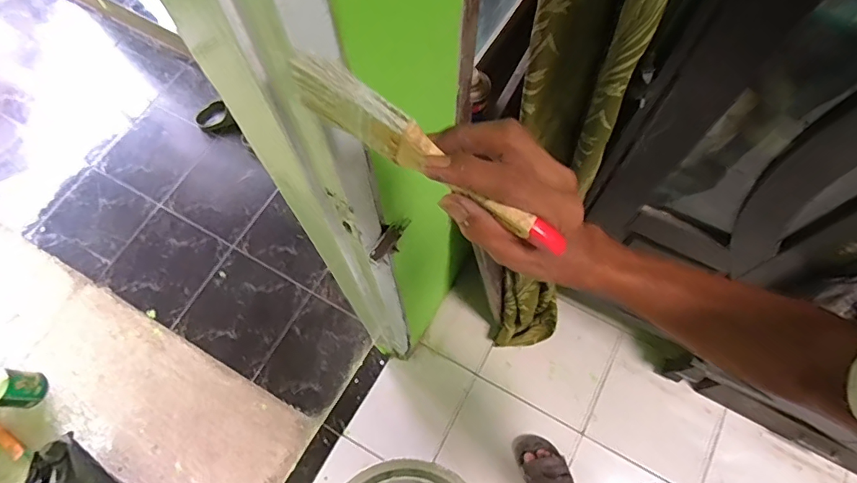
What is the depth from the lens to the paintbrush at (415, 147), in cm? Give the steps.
Opposite edges: (291, 58), (558, 255)
Real size across the line of sight ~ 18.5 cm
Size in the image = sqrt((558 - 291)**2 + (255 - 58)**2) = 332 px
Focal length ~ 490 px
Distance = focal length * real size / size in the image = 490 * 18.5 / 332 = 27.3 cm
